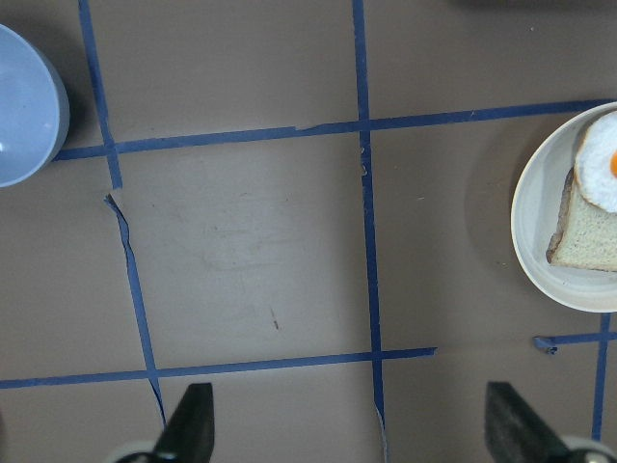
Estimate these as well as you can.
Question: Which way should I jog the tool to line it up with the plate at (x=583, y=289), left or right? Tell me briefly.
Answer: Aligning the TCP with the plate at (x=583, y=289) requires a shift to the right.

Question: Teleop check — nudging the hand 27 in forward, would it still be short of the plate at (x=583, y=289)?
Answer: No.

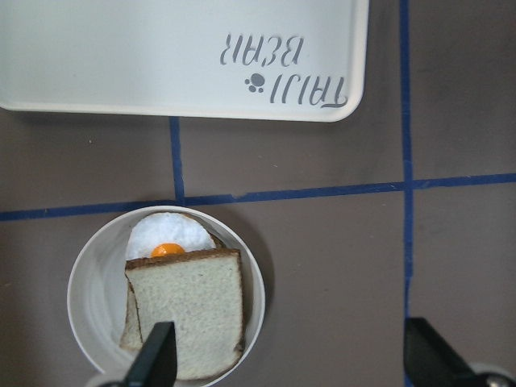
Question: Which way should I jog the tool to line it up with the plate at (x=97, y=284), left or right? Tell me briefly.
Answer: Aligning the TCP with the plate at (x=97, y=284) requires a shift to the left.

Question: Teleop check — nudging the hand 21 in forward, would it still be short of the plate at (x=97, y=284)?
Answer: No.

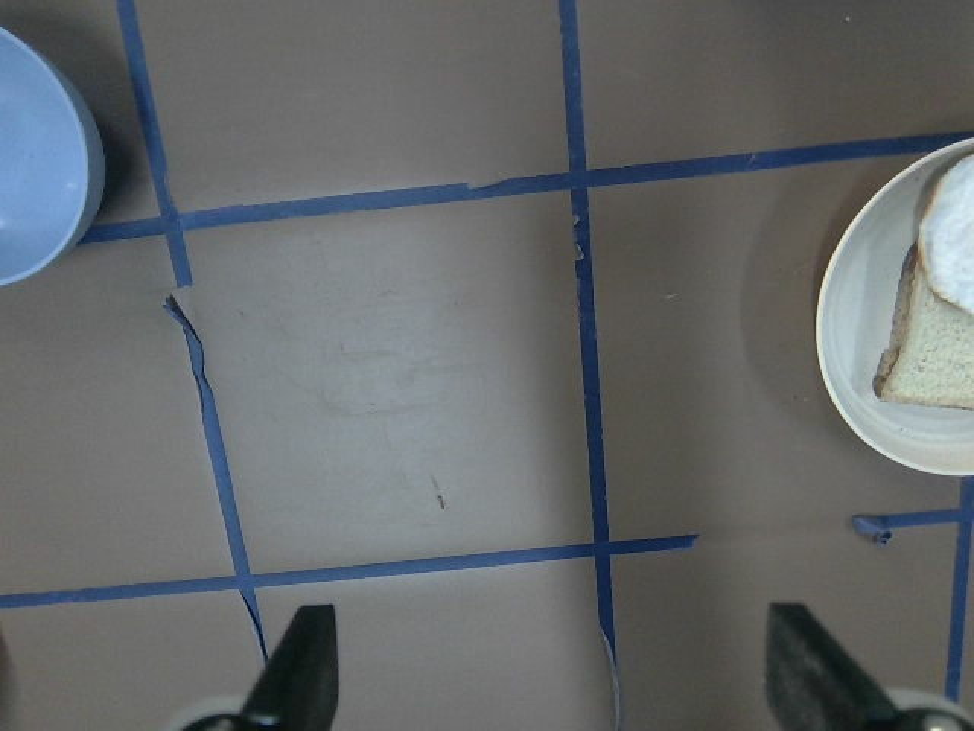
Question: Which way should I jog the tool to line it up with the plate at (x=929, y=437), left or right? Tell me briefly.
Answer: Aligning the TCP with the plate at (x=929, y=437) requires a shift to the right.

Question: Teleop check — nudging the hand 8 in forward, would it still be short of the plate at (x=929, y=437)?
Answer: Yes.

